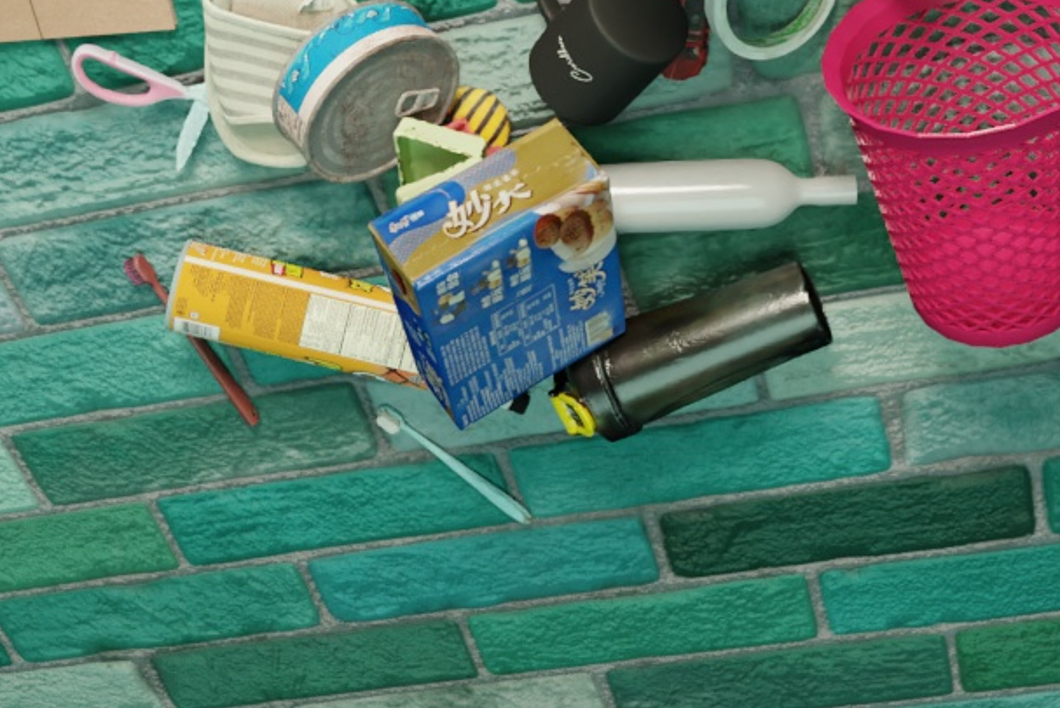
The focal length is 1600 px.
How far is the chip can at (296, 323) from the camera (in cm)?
127.5
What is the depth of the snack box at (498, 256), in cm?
115.6
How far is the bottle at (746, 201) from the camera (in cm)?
119.0
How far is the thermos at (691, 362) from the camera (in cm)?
125.9
